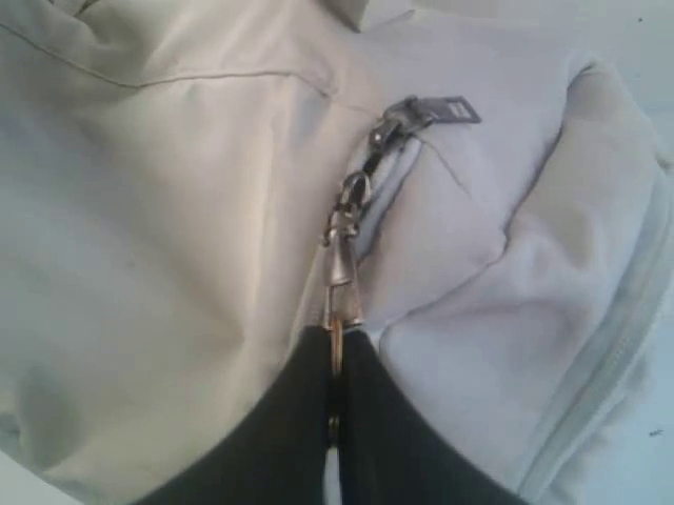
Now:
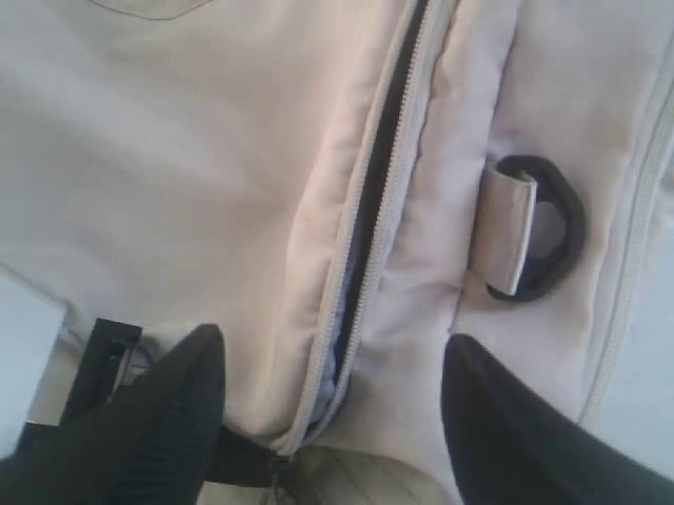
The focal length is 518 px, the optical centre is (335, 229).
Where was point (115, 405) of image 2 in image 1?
on the gripper
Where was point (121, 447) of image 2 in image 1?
on the gripper
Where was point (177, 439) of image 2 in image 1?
on the gripper
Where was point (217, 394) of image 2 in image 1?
on the gripper
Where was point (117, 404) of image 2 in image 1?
on the gripper
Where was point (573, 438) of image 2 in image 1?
on the gripper
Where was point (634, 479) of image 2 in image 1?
on the gripper
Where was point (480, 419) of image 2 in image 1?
on the gripper
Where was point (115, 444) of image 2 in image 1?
on the gripper
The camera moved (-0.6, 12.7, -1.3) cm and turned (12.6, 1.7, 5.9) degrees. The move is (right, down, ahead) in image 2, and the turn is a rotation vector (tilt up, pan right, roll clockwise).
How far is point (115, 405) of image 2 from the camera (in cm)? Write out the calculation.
Same point in image 1: it moves with the camera, so can't triangulate
Estimated depth ≈ 8.3 cm
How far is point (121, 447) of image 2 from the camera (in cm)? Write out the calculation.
Same point in image 1: it moves with the camera, so can't triangulate
Estimated depth ≈ 7.0 cm
